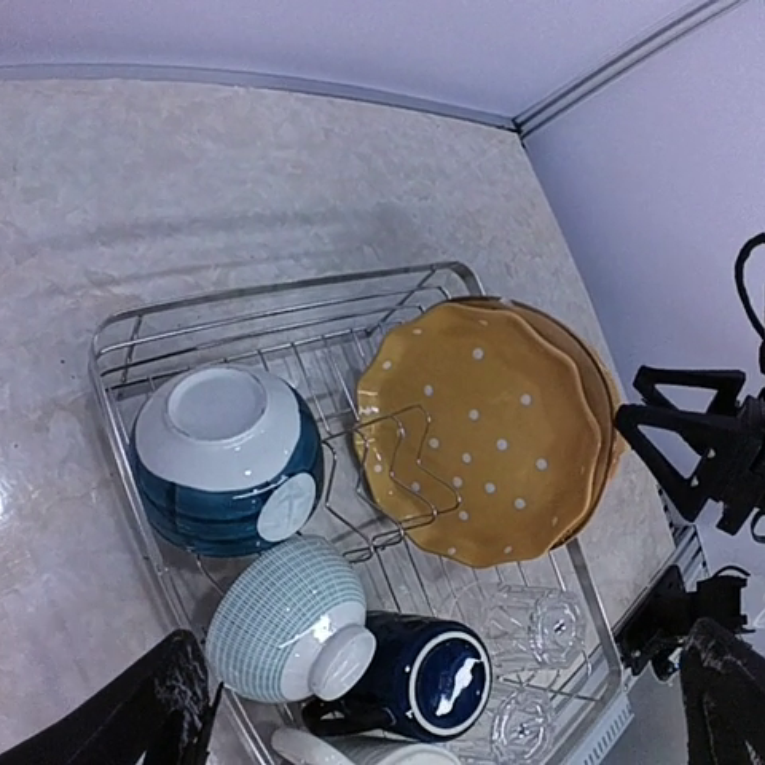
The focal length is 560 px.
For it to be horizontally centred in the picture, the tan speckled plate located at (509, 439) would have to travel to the left.
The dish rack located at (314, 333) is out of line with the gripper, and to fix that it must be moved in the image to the right.
